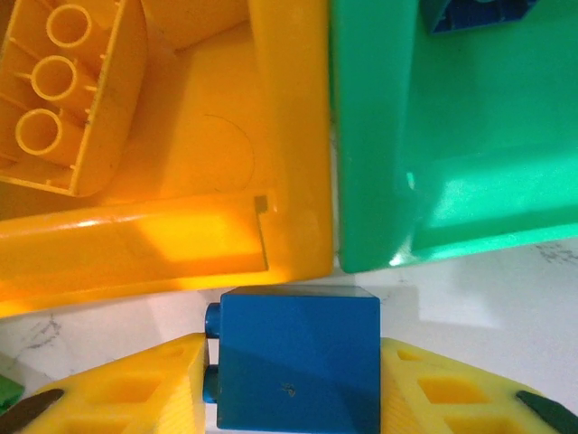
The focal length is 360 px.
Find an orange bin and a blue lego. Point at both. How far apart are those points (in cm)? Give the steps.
Orange bin: at (211, 117), depth ≈ 12.0 cm
Blue lego: at (298, 371), depth ≈ 8.1 cm
Offset in the image plane ≈ 7.4 cm
Depth offset = 12.0 - 8.1 = 3.9 cm
Straight-line distance = sqrt(offset in the image plane^2 + depth offset^2) = sqrt(7.4^2 + 3.9^2) = 8.4 cm
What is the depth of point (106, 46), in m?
0.104
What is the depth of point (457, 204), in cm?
7.3
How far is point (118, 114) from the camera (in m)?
0.107
